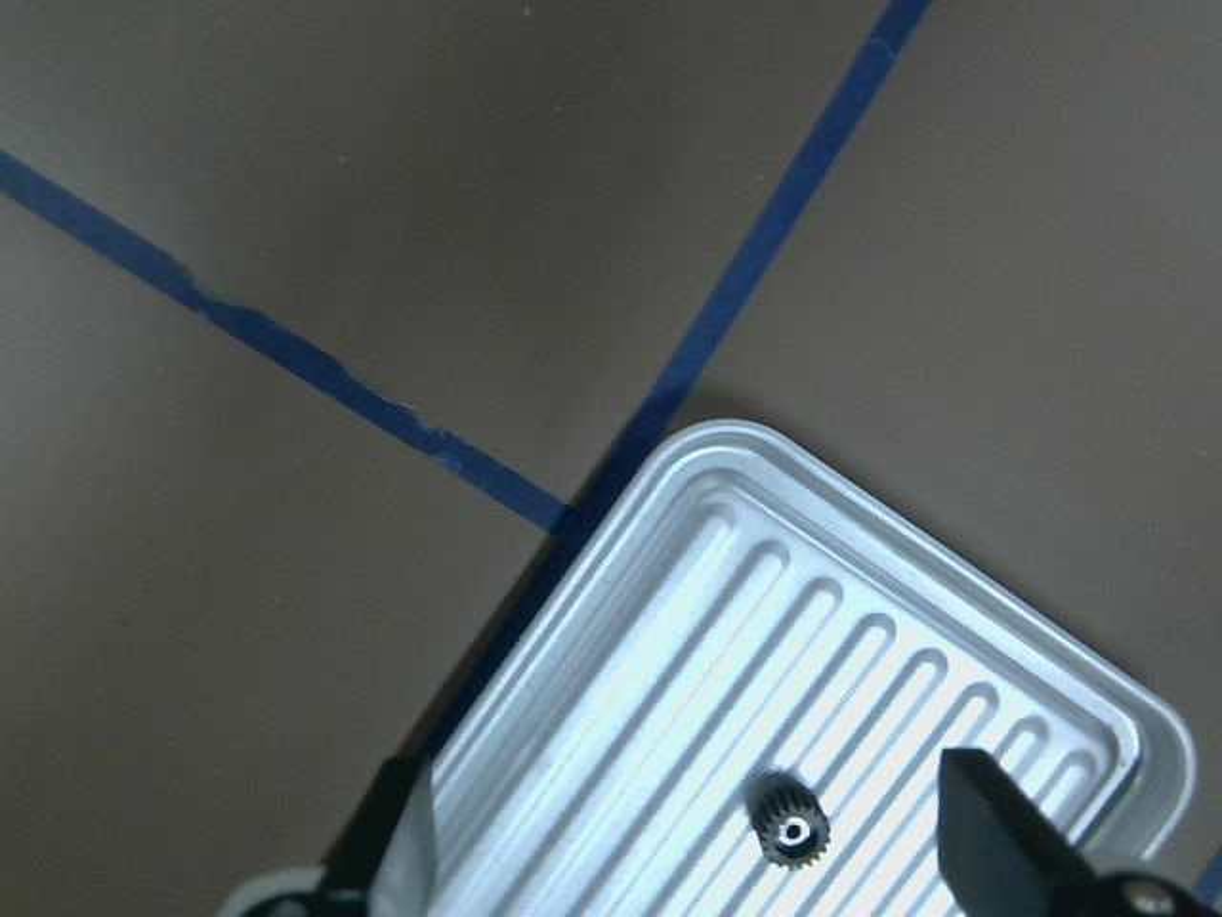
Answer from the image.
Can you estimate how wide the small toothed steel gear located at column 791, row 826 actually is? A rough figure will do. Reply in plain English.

The small toothed steel gear located at column 791, row 826: about 2 centimeters.

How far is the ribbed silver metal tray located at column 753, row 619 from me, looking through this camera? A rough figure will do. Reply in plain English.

Estimated at 26 centimeters.

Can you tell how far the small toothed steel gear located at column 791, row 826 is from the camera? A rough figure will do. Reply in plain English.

Roughly 26 centimeters.

